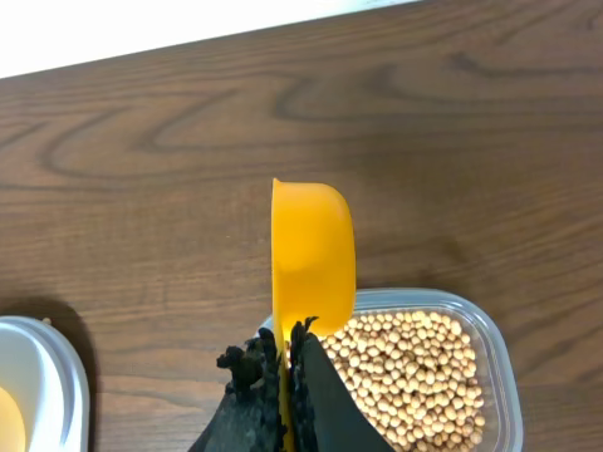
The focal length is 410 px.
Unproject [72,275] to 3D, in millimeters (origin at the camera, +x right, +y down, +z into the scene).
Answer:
(-210, 45, 358)

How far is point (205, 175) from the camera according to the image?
1.227 ft

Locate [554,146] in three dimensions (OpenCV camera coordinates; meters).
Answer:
(0.217, -0.069, 0.365)

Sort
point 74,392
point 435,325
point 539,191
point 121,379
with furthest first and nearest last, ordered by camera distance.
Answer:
point 539,191 → point 121,379 → point 74,392 → point 435,325

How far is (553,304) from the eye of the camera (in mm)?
331

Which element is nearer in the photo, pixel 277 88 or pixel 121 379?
pixel 121 379

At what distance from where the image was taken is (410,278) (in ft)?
1.12

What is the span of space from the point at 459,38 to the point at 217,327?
0.35m

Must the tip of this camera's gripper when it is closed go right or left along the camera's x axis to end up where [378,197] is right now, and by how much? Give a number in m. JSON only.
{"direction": "right", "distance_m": 0.073}

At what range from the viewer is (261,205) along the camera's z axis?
0.36m

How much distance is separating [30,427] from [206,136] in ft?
0.92

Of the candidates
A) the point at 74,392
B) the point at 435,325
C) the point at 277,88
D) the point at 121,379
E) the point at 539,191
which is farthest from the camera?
the point at 277,88

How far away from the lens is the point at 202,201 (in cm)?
36.8

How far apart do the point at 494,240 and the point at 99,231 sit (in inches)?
13.62

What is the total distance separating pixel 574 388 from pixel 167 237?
0.34 m

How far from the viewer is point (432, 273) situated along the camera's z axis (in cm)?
34.1

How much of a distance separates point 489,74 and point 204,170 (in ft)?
0.91

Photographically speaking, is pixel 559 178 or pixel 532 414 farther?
pixel 559 178

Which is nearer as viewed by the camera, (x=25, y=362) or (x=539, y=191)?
(x=25, y=362)

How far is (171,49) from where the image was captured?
1.347 feet

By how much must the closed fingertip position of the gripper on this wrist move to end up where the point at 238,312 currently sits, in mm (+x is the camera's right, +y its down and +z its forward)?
(-47, 38, 246)

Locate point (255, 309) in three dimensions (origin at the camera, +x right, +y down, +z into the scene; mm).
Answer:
(-39, 70, 341)

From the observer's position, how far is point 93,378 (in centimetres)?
33.4

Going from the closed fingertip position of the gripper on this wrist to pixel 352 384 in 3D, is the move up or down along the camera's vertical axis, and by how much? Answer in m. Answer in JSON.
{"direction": "down", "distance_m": 0.071}

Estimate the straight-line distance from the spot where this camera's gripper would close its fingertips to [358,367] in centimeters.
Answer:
19.9

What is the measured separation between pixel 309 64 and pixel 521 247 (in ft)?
0.82

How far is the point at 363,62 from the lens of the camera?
39.4cm
